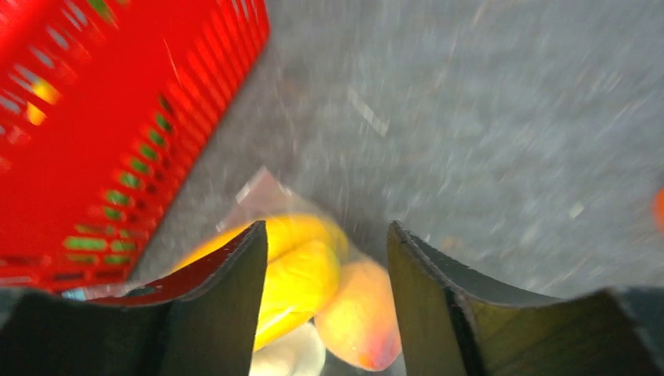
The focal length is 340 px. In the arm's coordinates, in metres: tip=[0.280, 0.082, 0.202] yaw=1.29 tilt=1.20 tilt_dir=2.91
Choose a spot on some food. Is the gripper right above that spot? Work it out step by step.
Food: pixel (355, 321)
Where the gripper would land: (349, 258)
Gap right in the image ≈ 0.005 m
Gap up in the image ≈ -0.045 m
Image right, in the arm's axes = (cos(yaw), sin(yaw)) = (cos(1.29), sin(1.29)) = (0.277, 0.961)
Image up, in the arm's axes = (-sin(yaw), cos(yaw)) = (-0.961, 0.277)
Move = gap right * image right + gap up * image up = 0.005 * (0.277, 0.961) + (-0.045) * (-0.961, 0.277) = (0.045, -0.008) m
New position = tip + move = (0.280, 0.082) + (0.045, -0.008) = (0.325, 0.074) m
Distance to move = sqrt(0.045^2 + (-0.008)^2) = 0.046 m
Lined up (within 0.02 m)? 0.046 >= 0.02, so no
